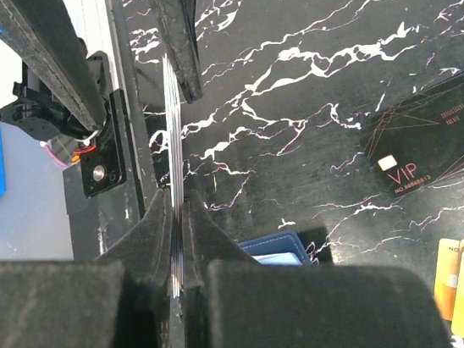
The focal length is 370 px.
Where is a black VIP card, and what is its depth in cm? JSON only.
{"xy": [445, 134], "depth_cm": 26.2}
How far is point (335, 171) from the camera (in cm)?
30.8
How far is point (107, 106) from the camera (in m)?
0.49
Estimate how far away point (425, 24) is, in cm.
28.9
